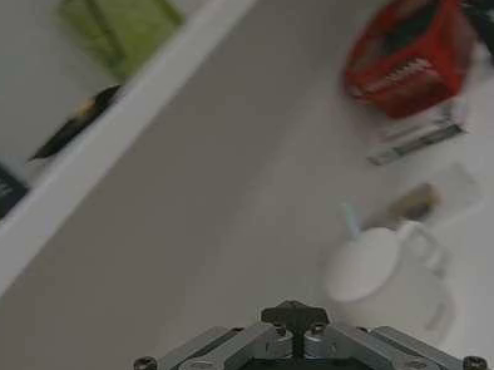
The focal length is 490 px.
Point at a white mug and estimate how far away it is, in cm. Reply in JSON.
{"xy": [384, 280], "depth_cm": 40.8}
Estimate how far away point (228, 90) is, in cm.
63.1
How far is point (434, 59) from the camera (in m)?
0.68
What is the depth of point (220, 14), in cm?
32.4
